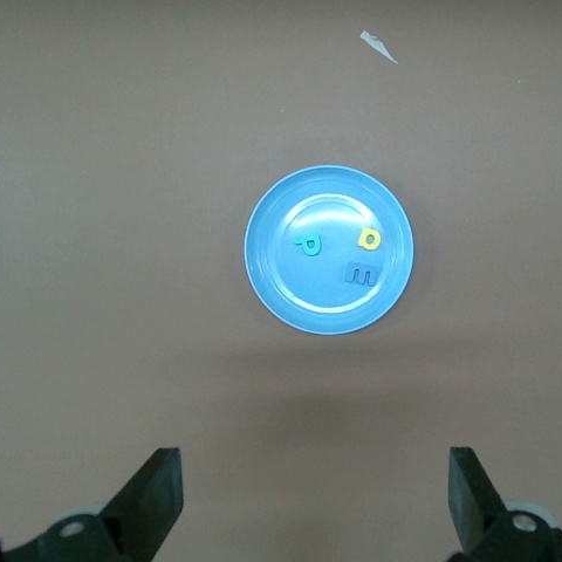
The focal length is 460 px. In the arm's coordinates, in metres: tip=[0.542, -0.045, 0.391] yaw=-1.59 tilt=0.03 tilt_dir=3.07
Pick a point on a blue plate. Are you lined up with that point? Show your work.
Blue plate: pixel (319, 302)
Spot straight below the gripper: (337, 298)
Gap right in the picture ~ -0.023 m
Gap up in the picture ~ -0.004 m
Picture right, in the arm's axes = (cos(yaw), sin(yaw)) = (cos(-1.59), sin(-1.59)) = (-0.019, -1.000)
Picture up, in the arm's axes = (-sin(yaw), cos(yaw)) = (1.000, -0.019)
Move = gap right * picture right + gap up * picture up = -0.023 * (-0.019, -1.000) + (-0.004) * (1.000, -0.019) = (-0.004, 0.023) m
Goal = tip + move = (0.542, -0.045) + (-0.004, 0.023) = (0.538, -0.022) m
Length of the move = sqrt((-0.004)**2 + 0.023**2) = 0.023 m
Lined up (within 0.02 m)? 0.023 >= 0.02, so no
